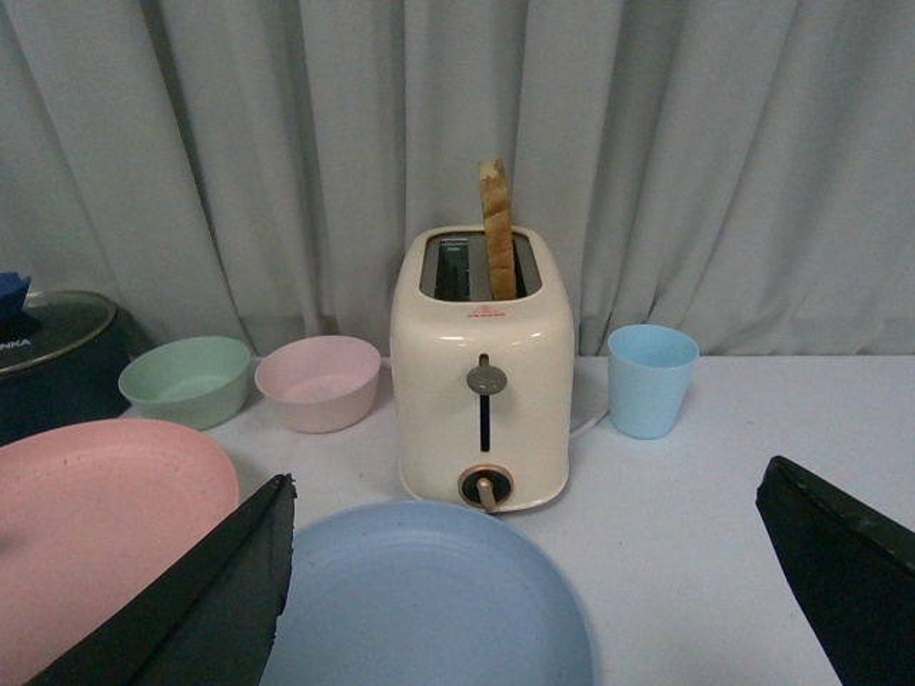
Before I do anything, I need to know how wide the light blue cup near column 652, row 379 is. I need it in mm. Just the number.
66
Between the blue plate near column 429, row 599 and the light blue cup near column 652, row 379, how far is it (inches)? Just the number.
9.6
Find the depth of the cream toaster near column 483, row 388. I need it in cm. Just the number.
34.1
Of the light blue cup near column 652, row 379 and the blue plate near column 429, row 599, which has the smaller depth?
blue plate
